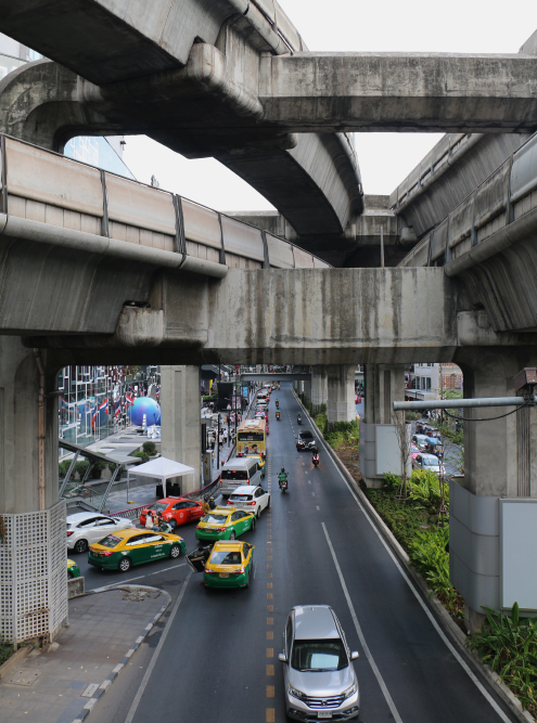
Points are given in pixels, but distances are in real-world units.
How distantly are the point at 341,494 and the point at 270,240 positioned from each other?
848 inches

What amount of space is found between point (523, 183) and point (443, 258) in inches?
166

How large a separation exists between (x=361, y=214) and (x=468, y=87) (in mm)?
13834

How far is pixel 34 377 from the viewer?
1265 cm

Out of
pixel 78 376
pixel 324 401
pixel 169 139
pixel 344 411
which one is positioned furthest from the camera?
pixel 324 401

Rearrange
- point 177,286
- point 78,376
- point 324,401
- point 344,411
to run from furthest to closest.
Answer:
point 324,401 → point 344,411 → point 78,376 → point 177,286

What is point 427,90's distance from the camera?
11.5 metres

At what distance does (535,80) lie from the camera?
1159 cm

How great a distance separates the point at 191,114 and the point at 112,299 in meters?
4.64

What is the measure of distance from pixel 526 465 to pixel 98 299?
1000 cm

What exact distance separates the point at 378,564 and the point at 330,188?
13.8m

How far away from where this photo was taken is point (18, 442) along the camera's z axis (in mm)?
12430

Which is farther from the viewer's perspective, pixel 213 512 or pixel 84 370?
pixel 84 370

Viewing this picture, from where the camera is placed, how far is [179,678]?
11531 mm

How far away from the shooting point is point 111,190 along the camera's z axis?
8.73m

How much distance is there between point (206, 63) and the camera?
9.58m

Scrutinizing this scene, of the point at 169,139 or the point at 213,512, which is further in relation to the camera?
the point at 213,512

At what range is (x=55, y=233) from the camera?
7496mm

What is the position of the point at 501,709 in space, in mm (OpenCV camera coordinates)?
(4645, 6935, 10328)

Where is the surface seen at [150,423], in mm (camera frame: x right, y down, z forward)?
(-11300, 5909, 49562)

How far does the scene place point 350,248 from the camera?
26953mm

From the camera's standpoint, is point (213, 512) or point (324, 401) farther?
point (324, 401)

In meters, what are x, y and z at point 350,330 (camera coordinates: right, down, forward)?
(1.79, -0.68, 11.25)
